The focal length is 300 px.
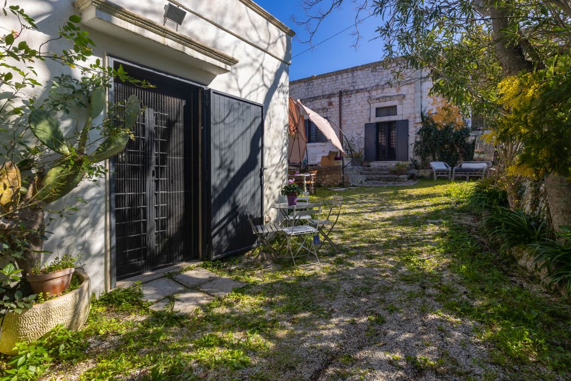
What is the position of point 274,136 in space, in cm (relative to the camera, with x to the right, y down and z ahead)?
(-18, -93, 510)

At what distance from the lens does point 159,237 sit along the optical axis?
3630 mm

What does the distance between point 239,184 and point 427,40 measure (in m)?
3.61

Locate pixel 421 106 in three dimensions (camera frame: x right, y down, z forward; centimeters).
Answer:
(635, -392, 1375)

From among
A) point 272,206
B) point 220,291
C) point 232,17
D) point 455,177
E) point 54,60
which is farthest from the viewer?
point 455,177

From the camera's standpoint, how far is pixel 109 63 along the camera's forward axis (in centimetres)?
286

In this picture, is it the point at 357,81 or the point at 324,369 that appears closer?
the point at 324,369

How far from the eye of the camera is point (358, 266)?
3.91 m

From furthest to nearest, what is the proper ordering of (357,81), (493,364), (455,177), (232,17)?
(357,81) > (455,177) > (232,17) > (493,364)

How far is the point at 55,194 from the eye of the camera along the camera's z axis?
7.11 feet

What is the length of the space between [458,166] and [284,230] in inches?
410

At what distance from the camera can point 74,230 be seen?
270 centimetres

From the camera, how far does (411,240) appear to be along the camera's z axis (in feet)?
16.2

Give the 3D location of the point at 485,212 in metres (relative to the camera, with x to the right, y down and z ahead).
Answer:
(3.70, 0.40, 5.46)

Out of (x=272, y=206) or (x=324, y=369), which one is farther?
(x=272, y=206)

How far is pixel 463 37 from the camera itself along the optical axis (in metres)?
4.93

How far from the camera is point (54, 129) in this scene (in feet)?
7.16

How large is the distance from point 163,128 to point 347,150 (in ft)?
42.9

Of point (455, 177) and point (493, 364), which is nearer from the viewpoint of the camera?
point (493, 364)

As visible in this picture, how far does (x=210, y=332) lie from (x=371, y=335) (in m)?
1.27

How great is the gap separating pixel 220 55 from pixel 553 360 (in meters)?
4.14

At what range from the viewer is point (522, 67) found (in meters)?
3.57

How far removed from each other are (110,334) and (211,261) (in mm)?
1632
